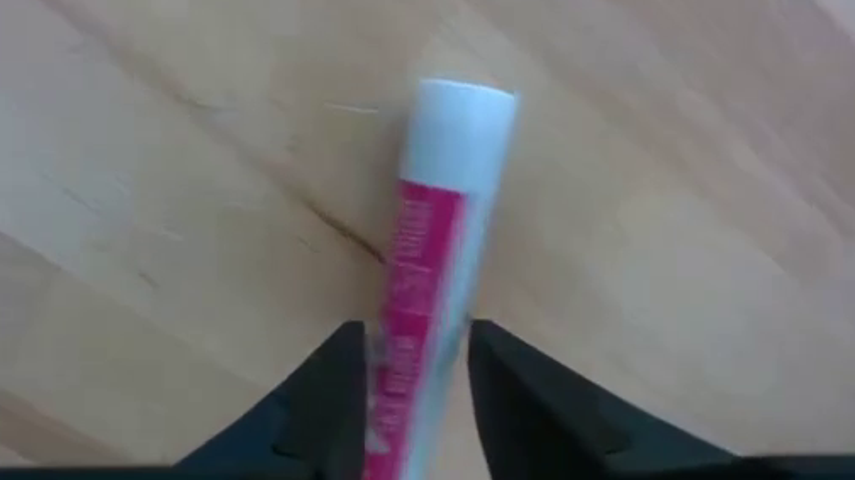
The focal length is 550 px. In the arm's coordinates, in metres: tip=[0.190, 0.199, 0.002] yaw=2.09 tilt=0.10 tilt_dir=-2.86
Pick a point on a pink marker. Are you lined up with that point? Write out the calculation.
Pink marker: at (463, 117)
Where the gripper would land: (429, 348)
Offset right in the image ≈ 0.005 m
Offset up in the image ≈ 0.045 m
Image right, in the arm's axes = (cos(yaw), sin(yaw)) = (cos(2.09), sin(2.09)) = (-0.496, 0.868)
Image up, in the arm's axes = (-sin(yaw), cos(yaw)) = (-0.868, -0.496)
Move = offset right × image right + offset up × image up = 0.005 × (-0.496, 0.868) + 0.045 × (-0.868, -0.496) = (-0.042, -0.018) m
New position = tip + move = (0.190, 0.199) + (-0.042, -0.018) = (0.148, 0.181) m
Distance to move = √((-0.042)² + (-0.018)²) = 0.046 m
Lined up (within 0.02 m)? 0.046 ≥ 0.02, so no
